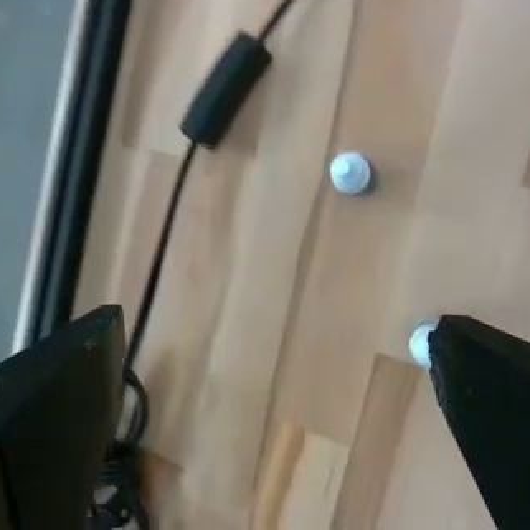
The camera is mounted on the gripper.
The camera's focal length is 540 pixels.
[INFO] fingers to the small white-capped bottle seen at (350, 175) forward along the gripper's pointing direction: 0.148 m
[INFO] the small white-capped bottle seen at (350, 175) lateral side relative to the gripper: Right
